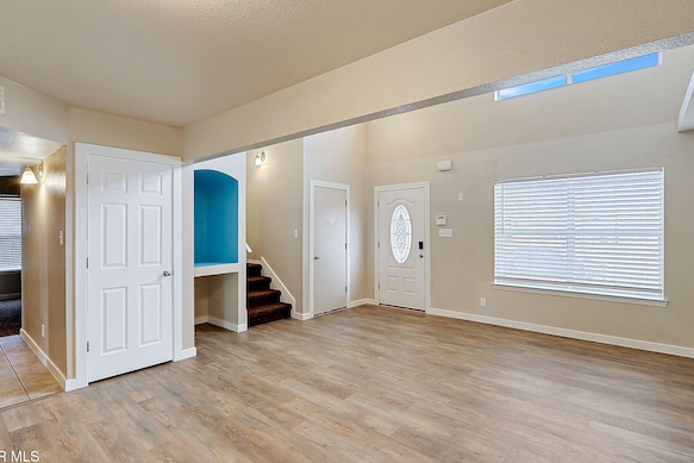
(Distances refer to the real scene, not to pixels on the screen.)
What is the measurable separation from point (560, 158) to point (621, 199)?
2.70 ft

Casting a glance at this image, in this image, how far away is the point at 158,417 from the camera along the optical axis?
2690 mm

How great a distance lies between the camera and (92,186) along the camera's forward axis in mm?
3215

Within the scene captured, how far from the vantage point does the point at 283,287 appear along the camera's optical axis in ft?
19.0

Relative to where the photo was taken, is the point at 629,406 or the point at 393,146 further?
the point at 393,146

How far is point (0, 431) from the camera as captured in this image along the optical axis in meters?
2.49

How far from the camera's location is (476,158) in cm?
537

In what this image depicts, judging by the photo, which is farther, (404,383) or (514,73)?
(404,383)

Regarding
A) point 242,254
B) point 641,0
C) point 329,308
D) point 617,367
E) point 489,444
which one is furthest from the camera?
point 329,308

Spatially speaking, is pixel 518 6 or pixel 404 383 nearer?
pixel 518 6

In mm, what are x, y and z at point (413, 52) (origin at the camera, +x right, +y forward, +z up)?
(359, 1970, 970)

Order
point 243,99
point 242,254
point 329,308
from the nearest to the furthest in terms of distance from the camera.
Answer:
point 243,99, point 242,254, point 329,308

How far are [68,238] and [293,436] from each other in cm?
255

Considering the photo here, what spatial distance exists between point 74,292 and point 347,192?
13.6 feet

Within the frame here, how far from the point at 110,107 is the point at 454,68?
9.57ft

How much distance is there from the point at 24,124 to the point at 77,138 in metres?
0.51

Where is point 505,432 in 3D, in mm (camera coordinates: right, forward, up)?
(1076, 2541, -1369)

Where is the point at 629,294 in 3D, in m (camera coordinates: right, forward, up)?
(3.25, 4.32, -0.72)

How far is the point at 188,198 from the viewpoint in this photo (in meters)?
3.91

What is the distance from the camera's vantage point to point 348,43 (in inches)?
79.0

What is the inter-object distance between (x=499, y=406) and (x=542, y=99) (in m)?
3.87

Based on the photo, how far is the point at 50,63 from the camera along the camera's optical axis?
2.22 metres

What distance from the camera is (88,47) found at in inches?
79.0
